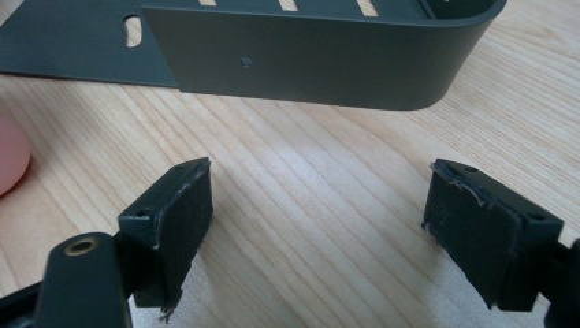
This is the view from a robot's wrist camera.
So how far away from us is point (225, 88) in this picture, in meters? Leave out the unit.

0.126

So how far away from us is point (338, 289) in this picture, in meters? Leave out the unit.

0.093

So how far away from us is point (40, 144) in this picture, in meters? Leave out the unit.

0.118

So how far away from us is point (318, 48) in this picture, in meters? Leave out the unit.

0.104

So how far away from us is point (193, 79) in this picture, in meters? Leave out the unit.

0.123

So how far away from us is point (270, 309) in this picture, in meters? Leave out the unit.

0.090

